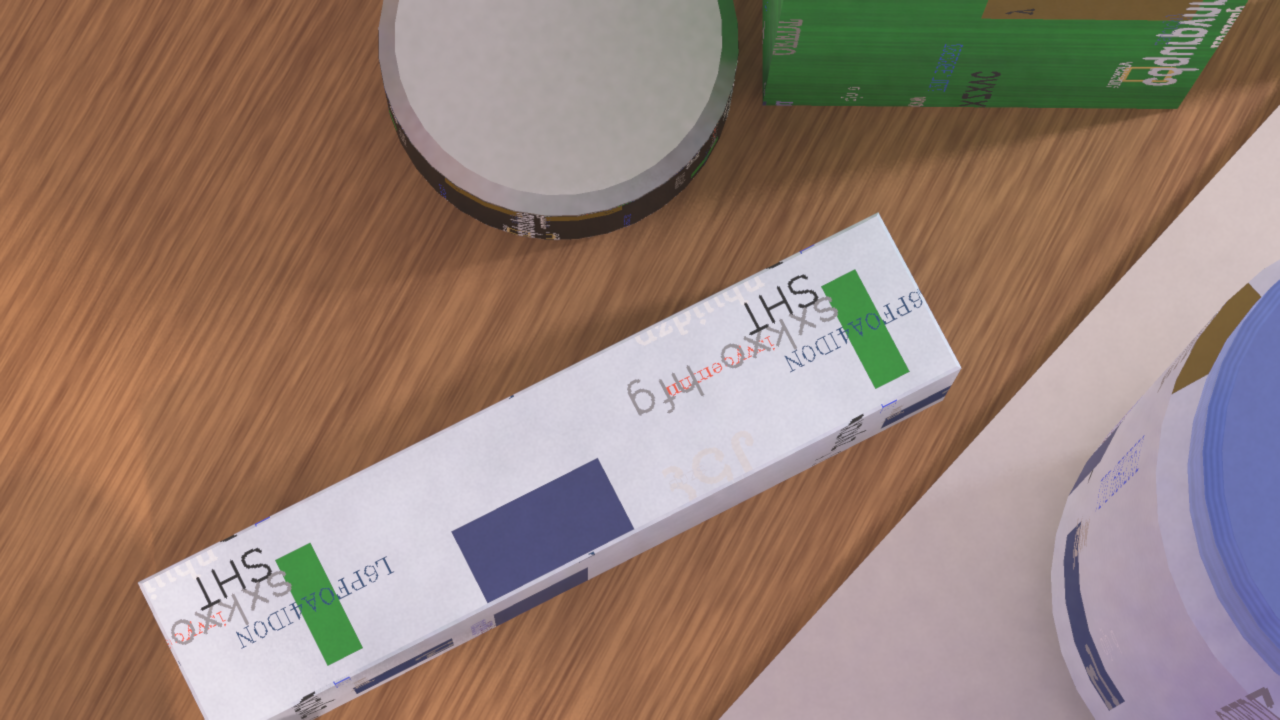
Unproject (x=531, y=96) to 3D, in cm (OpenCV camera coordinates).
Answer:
(-2.5, -6.2, 84.9)

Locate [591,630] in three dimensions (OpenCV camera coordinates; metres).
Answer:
(-0.012, 0.064, 0.862)

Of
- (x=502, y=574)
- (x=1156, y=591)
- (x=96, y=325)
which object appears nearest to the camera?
(x=1156, y=591)

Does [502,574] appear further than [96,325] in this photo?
No

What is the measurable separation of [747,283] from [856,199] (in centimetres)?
6.1

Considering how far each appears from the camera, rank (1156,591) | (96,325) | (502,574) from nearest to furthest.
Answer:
(1156,591) → (502,574) → (96,325)

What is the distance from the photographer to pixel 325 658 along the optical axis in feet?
2.673

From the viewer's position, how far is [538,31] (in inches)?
33.55

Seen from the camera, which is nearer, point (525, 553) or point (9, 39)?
point (525, 553)

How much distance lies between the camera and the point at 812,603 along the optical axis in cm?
86.4

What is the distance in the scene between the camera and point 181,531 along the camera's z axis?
2.837 feet

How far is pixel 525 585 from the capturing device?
2.686ft

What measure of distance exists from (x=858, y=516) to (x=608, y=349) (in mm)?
82

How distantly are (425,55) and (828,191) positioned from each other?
106 millimetres

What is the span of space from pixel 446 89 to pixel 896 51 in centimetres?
10.5

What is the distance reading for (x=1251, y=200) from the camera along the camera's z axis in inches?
22.40

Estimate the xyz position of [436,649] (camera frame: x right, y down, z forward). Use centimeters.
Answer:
(-4.7, 6.7, 84.5)

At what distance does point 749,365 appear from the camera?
828mm

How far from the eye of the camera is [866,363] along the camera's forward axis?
0.829 m

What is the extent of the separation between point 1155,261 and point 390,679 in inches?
13.17

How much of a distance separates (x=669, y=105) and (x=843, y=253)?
55 mm

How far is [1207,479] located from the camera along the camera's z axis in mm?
433
